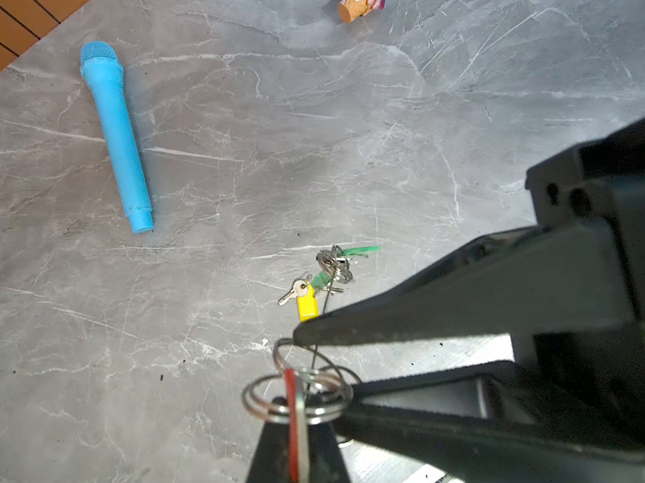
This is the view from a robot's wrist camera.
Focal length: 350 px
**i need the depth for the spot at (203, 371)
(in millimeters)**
411

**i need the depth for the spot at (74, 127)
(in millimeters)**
440

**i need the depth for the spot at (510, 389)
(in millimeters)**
109

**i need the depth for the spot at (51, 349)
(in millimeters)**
418

